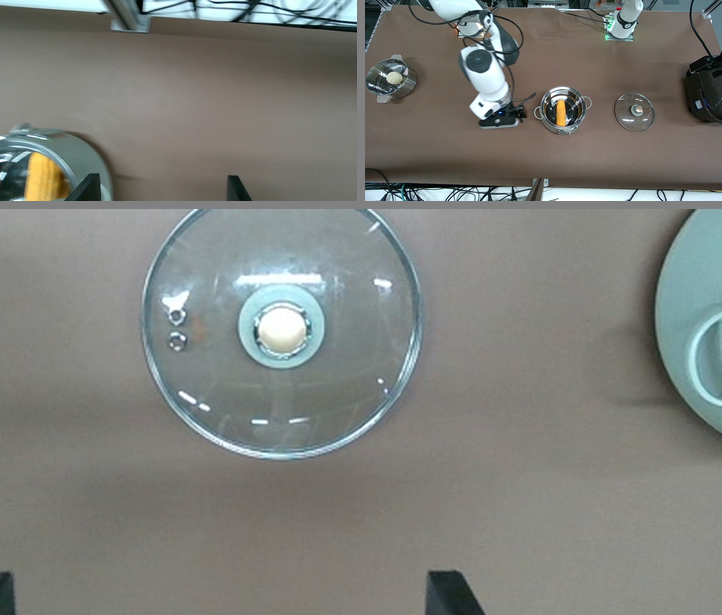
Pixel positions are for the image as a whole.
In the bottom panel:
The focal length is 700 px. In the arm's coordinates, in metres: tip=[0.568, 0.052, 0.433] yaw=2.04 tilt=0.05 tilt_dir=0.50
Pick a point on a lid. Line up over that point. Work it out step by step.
Lid: pixel (281, 322)
Going straight down, the gripper lands at: (253, 334)
Error right in the image ≈ 0.022 m
Error up in the image ≈ 0.011 m
Image right, in the arm's axes = (cos(yaw), sin(yaw)) = (cos(2.04), sin(2.04)) = (-0.452, 0.892)
Image up, in the arm's axes = (-sin(yaw), cos(yaw)) = (-0.892, -0.452)
Move = error right × image right + error up × image up = 0.022 × (-0.452, 0.892) + 0.011 × (-0.892, -0.452) = (-0.020, 0.015) m
Goal = tip + move = (0.568, 0.052) + (-0.020, 0.015) = (0.548, 0.067) m
Length of the move = √((-0.020)² + 0.015²) = 0.025 m
Already lined up (within 0.02 m)? 0.025 ≥ 0.02, so no
